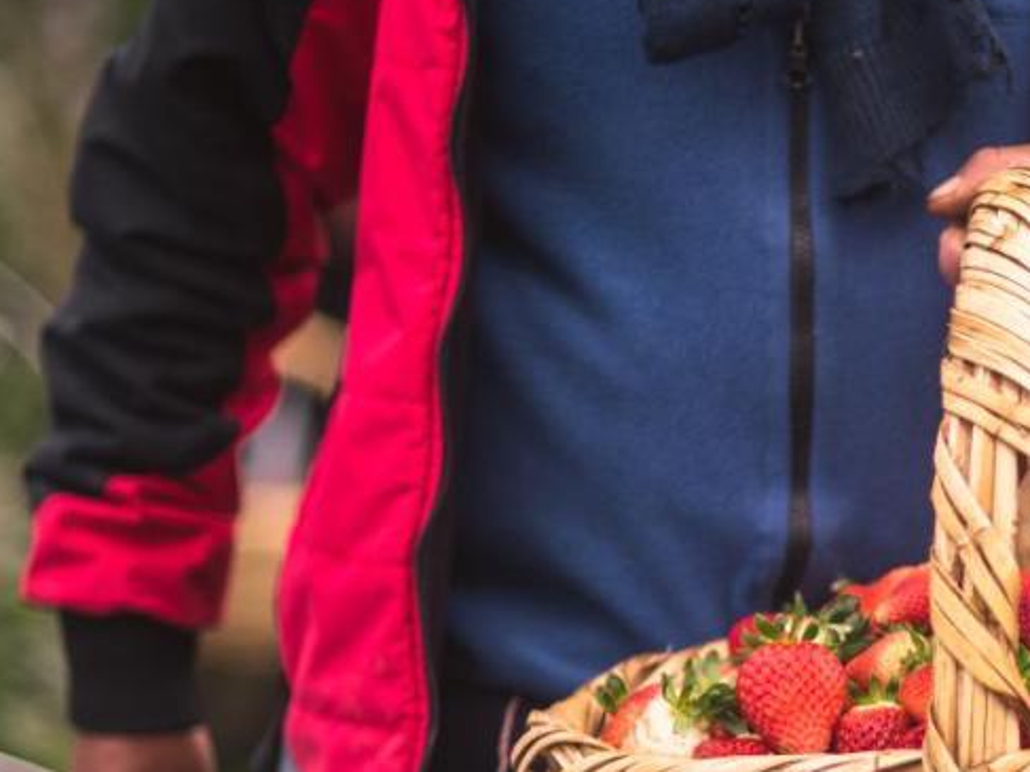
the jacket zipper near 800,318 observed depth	169.8 centimeters
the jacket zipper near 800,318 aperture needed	1.0 centimeters
